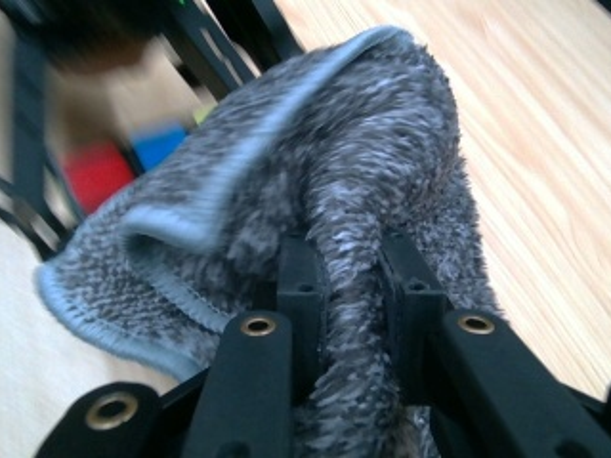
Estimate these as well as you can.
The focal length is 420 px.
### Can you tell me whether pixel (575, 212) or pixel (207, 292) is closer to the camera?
Pixel (207, 292).

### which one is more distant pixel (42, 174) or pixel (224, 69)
Pixel (224, 69).

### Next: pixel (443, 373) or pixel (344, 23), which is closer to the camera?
Pixel (443, 373).

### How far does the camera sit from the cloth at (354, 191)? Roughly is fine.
About 9 cm.

